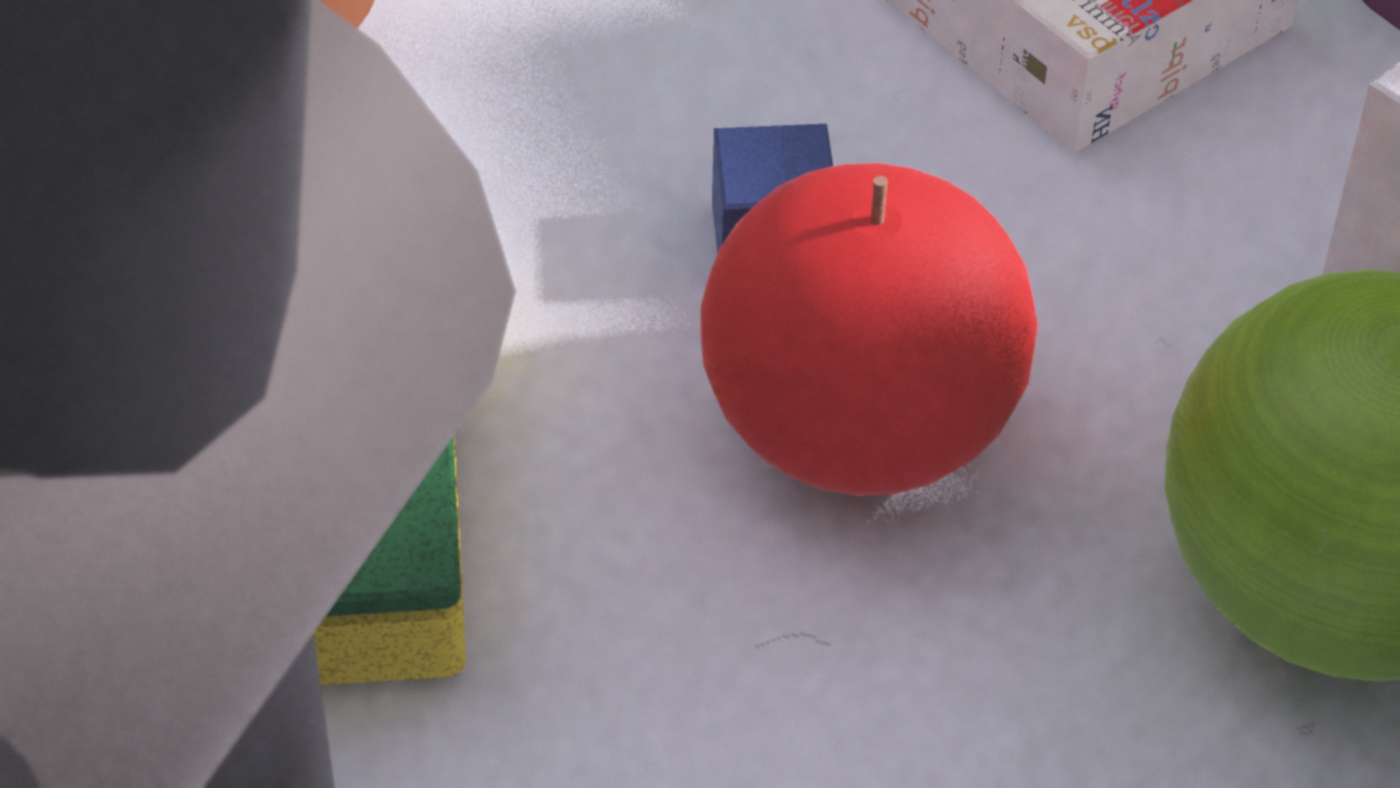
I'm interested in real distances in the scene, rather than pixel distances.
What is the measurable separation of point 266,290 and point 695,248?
0.319 meters

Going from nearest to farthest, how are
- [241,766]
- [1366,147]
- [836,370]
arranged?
[241,766] < [836,370] < [1366,147]

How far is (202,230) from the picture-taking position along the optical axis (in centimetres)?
29.2

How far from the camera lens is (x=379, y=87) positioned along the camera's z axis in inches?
13.66

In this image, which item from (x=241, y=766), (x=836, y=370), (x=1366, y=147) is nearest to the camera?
(x=241, y=766)

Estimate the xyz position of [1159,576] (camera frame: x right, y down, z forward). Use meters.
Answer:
(0.087, 0.035, 0.574)

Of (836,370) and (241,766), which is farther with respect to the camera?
(836,370)

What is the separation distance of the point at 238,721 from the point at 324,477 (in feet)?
0.099

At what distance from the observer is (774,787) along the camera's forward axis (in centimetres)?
54.1

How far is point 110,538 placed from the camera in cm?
31.2

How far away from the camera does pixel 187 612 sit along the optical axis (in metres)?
0.320

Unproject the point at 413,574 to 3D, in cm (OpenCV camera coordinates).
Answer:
(-5.1, 3.2, 53.7)

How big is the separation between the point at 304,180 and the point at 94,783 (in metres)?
0.071

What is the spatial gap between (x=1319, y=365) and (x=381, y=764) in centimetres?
18.0

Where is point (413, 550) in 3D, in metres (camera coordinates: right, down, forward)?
(-0.051, 0.028, 0.540)

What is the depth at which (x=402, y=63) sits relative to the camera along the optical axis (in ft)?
2.180

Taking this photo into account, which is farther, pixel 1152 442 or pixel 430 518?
pixel 1152 442

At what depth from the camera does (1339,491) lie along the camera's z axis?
0.512 meters

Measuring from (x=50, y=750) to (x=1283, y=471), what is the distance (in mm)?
271

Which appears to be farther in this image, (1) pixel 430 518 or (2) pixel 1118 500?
(2) pixel 1118 500

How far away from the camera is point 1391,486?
0.510m

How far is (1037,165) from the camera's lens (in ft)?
2.121

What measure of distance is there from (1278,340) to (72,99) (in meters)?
0.306
